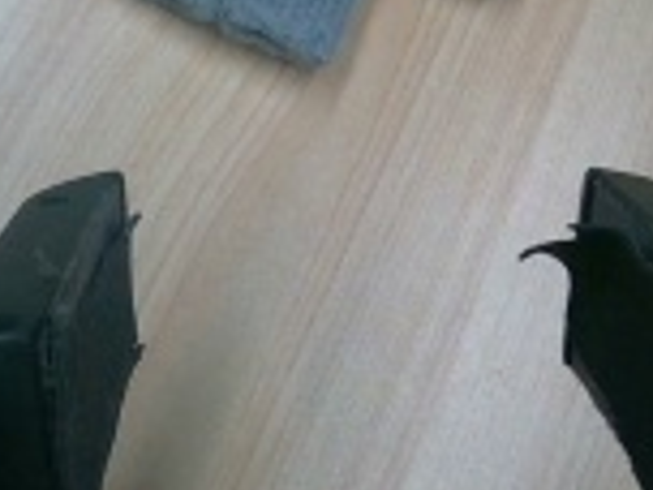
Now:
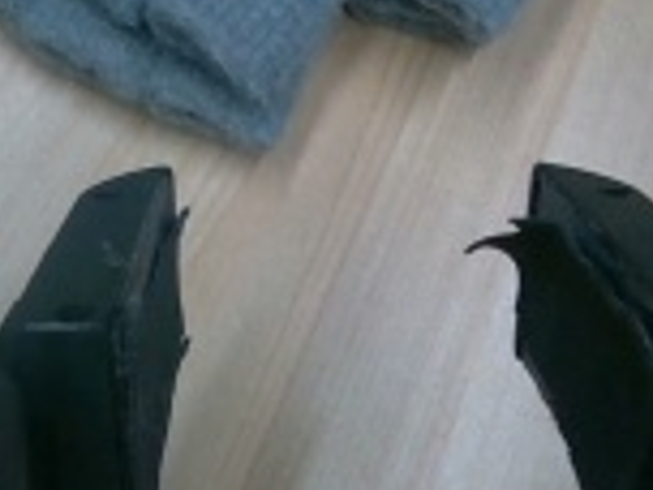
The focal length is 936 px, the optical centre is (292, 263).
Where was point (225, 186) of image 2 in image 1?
[282, 101]
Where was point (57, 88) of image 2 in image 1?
[140, 10]
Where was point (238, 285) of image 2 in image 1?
[293, 183]
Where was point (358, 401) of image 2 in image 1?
[394, 284]
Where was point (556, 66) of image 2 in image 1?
[568, 8]
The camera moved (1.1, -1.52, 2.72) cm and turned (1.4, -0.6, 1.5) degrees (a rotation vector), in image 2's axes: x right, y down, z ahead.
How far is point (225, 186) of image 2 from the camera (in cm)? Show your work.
Match in image 1: (282, 101)
Lens distortion: small
Corrected for the turn = (282, 101) rotated by (-1.4, 0.6, -1.5) degrees = (288, 125)
Parallax in x = 288 - 225 = 63 px
Pixels from centre = 288 - 292 = -4 px
Depth = (focal length · move right - pixels from centre · move ahead) / parallax = (936 · 1.1 - (-4) · 2.72) / 63 = (1029.6 - (-10.88)) / 63 = 1040.48 / 63 = 16.5 cm
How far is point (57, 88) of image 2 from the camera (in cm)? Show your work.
Match in image 1: (140, 10)
Lens distortion: small
Corrected for the turn = (140, 10) rotated by (-1.4, 0.6, -1.5) degrees = (145, 39)
Parallax in x = 145 - 57 = 88 px
Pixels from centre = 145 - 292 = -147 px
Depth = (focal length · move right - pixels from centre · move ahead) / parallax = (936 · 1.1 - (-147) · 2.72) / 88 = (1029.6 - (-399.84)) / 88 = 1429.44 / 88 = 16.2 cm
